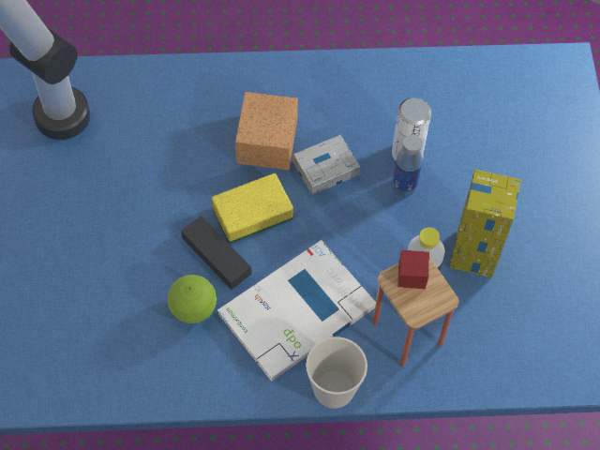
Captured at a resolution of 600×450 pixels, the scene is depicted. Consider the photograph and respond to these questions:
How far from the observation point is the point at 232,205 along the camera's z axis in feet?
6.125

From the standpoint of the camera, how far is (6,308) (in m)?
1.814

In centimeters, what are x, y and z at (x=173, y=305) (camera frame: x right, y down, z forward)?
(-19.3, 12.3, 176.2)

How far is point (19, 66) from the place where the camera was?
203.9cm

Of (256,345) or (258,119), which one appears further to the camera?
(258,119)

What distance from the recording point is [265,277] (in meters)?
1.848

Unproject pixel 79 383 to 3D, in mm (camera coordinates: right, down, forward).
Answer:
(-337, 242, 1756)

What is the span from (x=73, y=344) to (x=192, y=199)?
31.4cm

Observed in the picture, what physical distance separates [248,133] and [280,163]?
7.7 cm

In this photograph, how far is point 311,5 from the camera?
2.934m

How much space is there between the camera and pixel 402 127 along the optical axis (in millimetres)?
1858

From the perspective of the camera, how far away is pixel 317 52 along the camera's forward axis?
81.26 inches

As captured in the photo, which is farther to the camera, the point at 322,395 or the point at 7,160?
the point at 7,160

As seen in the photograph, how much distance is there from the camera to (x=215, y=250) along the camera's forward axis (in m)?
1.839

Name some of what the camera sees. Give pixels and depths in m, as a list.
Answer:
- bottle (408,166): 1.842 m
- box (326,164): 1.918 m

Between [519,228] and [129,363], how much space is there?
0.670 metres

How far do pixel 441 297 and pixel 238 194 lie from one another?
1.327ft

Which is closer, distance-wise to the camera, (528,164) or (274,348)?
(274,348)
